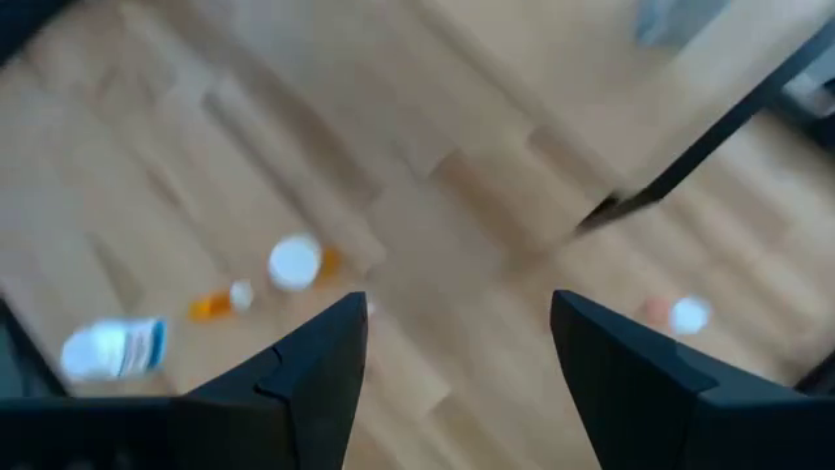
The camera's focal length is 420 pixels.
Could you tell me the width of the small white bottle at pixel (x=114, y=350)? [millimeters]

56 mm.

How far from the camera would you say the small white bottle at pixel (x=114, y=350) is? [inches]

15.2 in.

